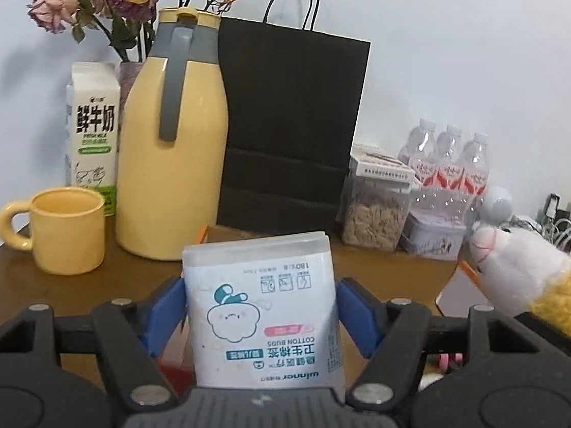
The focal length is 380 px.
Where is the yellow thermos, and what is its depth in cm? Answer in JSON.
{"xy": [171, 151], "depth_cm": 42.7}
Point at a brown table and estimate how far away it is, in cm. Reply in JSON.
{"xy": [11, 299], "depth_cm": 32.4}
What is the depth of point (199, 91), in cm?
42.7
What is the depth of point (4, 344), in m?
0.072
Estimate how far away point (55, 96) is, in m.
0.656
